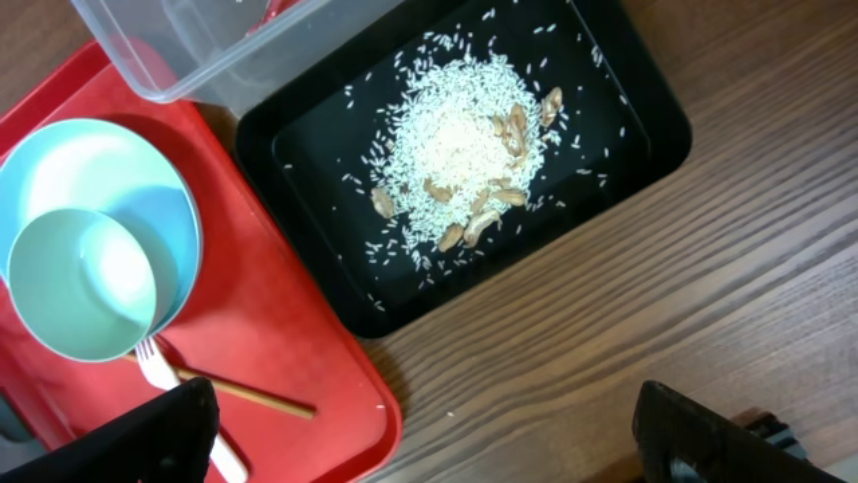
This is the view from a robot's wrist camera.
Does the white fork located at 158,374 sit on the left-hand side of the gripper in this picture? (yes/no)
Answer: Yes.
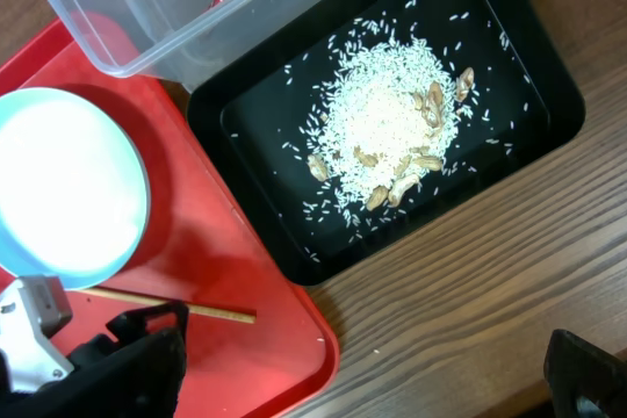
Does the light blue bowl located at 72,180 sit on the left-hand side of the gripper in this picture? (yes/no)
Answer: Yes.
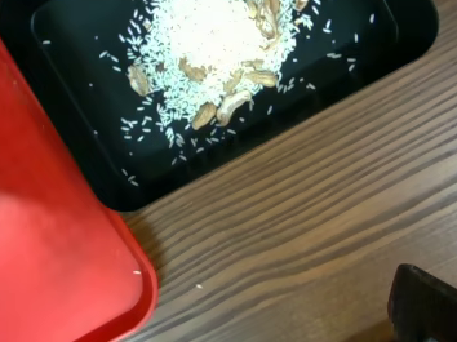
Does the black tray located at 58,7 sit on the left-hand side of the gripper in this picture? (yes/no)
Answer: Yes.
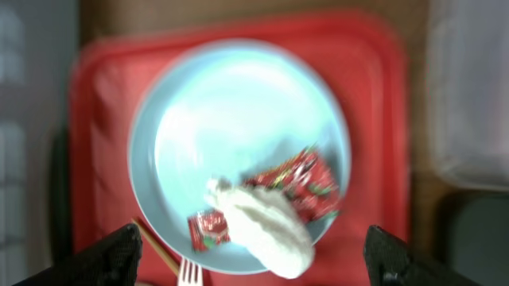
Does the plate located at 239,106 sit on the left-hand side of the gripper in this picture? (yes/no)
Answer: Yes.
